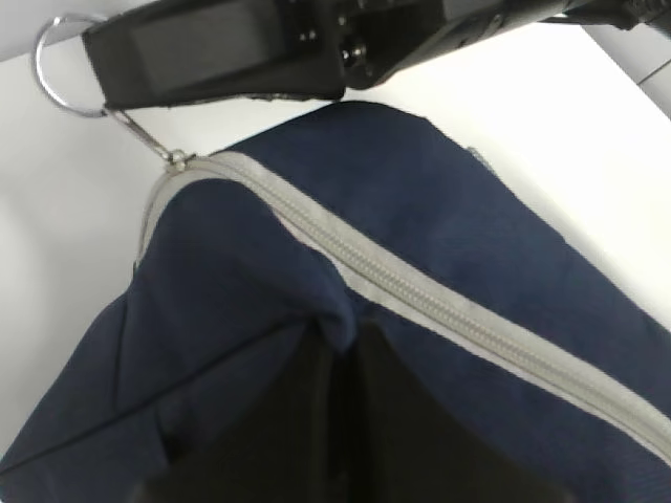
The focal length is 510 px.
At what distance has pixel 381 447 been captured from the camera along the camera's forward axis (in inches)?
2.70

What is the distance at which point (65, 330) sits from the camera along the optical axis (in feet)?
0.971

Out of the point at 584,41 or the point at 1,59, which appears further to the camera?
the point at 584,41

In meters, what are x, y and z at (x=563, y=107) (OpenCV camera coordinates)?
(0.244, -0.136, 0.556)

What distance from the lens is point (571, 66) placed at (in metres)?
0.594

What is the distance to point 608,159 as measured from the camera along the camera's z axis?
547 millimetres

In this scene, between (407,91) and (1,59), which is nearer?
(1,59)

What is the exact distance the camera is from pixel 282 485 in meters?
0.057

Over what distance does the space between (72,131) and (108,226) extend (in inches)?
2.89

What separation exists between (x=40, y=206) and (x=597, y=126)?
21.02 inches

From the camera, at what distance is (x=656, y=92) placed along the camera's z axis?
65.2 centimetres

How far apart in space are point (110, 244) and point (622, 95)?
22.68 inches

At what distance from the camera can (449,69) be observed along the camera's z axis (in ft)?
1.690

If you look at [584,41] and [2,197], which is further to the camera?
[584,41]

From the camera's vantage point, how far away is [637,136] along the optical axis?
0.583m

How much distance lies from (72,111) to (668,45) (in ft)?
2.130

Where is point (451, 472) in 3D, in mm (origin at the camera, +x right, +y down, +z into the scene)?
(14, 28, 62)
